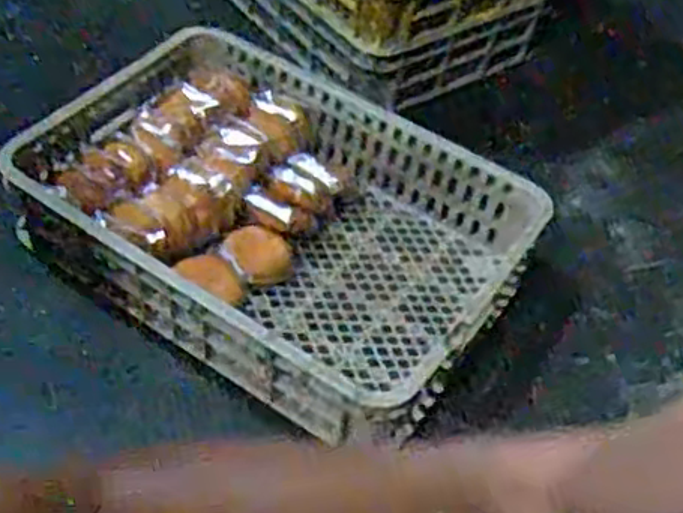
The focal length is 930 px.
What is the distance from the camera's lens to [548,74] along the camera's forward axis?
170.9 cm

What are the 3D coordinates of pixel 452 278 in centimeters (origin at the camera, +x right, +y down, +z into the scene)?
(14.9, 2.9, 125.6)

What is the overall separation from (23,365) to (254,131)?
1.483 feet

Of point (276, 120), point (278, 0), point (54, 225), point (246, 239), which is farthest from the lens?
point (278, 0)

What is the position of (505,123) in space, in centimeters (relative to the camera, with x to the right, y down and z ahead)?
(29.2, -23.7, 166.6)

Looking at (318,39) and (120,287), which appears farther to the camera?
(318,39)

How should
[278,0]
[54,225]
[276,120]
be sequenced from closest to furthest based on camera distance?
[54,225], [276,120], [278,0]

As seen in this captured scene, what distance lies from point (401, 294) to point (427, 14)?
431 millimetres

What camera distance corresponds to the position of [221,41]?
4.287 feet

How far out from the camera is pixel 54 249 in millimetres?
1125

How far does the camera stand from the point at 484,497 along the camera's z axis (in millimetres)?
283

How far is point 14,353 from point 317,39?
662 mm

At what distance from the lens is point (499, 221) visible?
4.129 feet

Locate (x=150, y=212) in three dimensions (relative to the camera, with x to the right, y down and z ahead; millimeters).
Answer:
(-241, -56, 1173)

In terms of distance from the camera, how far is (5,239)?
1.138m

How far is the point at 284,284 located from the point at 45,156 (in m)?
0.345

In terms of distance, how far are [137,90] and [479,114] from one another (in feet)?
2.128

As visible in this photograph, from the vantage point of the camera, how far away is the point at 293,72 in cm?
130.6

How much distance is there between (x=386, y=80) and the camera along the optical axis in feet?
4.797

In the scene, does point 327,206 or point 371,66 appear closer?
point 327,206

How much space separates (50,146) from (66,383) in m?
0.301

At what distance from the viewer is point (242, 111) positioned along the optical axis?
1.339 metres

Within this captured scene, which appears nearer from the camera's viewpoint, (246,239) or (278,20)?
(246,239)
